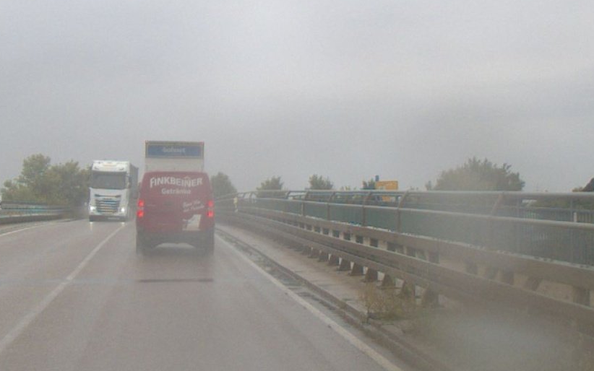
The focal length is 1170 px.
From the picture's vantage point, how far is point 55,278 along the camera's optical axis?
64.0 ft

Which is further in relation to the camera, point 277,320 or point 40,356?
point 277,320

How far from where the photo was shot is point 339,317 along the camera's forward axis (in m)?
13.9

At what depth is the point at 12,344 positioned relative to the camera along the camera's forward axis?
36.5 feet

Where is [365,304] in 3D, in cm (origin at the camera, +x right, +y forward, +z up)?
(78, 1355, -131)

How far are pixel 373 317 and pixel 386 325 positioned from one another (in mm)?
773

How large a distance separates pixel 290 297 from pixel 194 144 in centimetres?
3321

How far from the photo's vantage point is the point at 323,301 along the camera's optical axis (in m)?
16.1

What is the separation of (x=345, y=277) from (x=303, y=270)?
2203 mm

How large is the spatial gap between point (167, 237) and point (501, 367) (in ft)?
57.1

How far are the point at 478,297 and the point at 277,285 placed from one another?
23.8ft

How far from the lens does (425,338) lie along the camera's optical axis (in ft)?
38.3

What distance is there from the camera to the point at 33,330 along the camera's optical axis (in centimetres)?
1229

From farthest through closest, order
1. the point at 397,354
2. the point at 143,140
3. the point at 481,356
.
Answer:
the point at 143,140, the point at 397,354, the point at 481,356

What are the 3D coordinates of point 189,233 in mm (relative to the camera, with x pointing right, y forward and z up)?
(-2420, 26217, -1030)

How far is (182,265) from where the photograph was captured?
26.3m

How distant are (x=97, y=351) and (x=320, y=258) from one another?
13606 mm

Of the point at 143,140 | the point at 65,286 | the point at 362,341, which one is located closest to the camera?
the point at 362,341

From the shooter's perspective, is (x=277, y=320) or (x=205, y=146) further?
(x=205, y=146)

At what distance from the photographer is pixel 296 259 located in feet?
79.8

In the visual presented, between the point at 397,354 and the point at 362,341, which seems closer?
the point at 397,354

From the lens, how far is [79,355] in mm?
10437

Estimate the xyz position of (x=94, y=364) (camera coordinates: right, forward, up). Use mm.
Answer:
(-1748, 9984, -1482)
